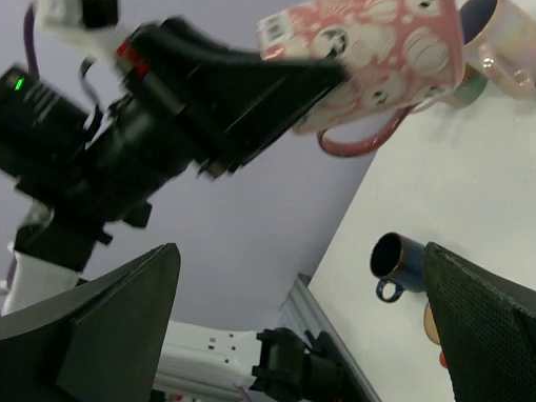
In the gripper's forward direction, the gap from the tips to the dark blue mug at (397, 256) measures 8 inches.
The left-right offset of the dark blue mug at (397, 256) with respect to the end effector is 5 inches to the right.
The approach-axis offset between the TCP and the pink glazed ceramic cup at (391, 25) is 5 inches.
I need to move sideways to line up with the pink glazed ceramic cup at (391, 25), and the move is 2 inches to the right.
